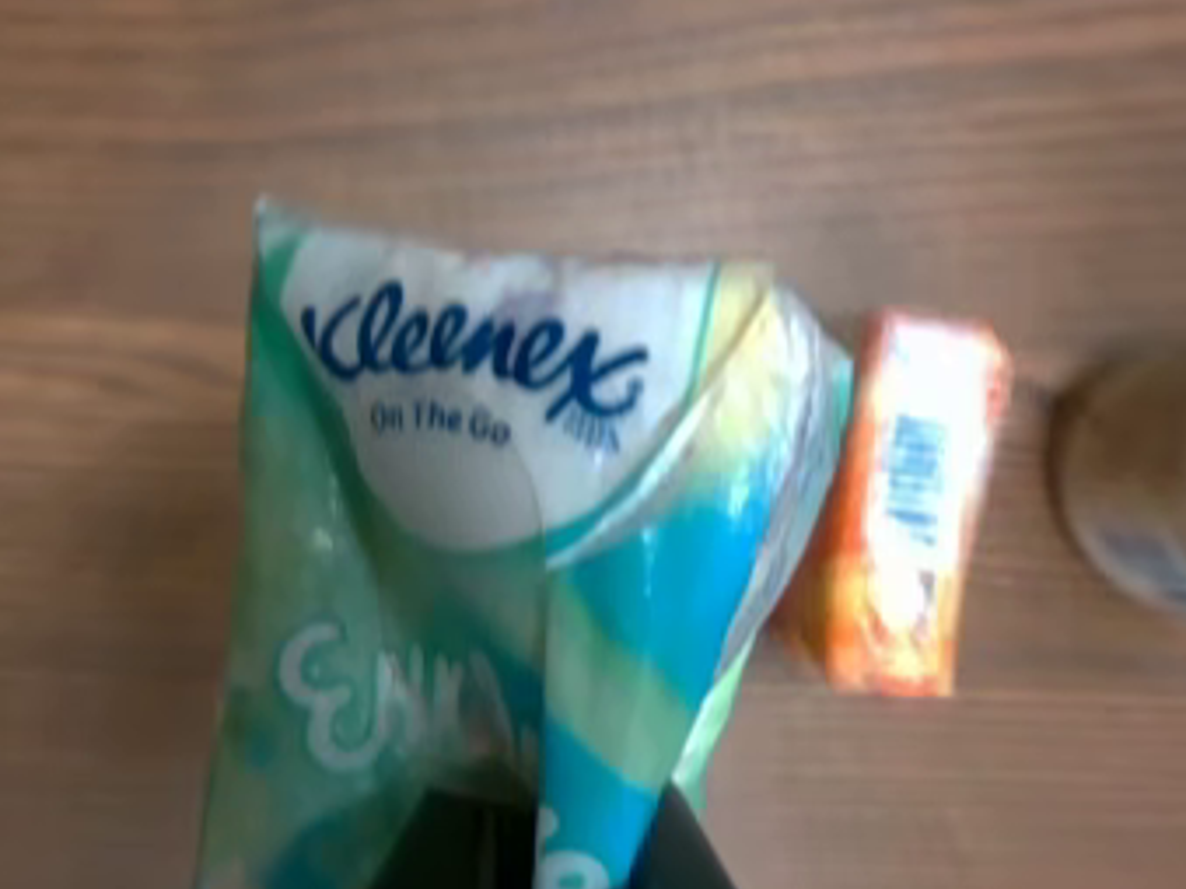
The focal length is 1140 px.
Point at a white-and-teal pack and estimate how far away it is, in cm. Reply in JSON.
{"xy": [596, 558], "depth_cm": 7.8}
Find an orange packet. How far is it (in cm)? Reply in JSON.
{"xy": [869, 617], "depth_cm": 22.4}
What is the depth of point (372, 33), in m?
0.265
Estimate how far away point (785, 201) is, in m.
0.275
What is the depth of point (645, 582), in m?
0.078
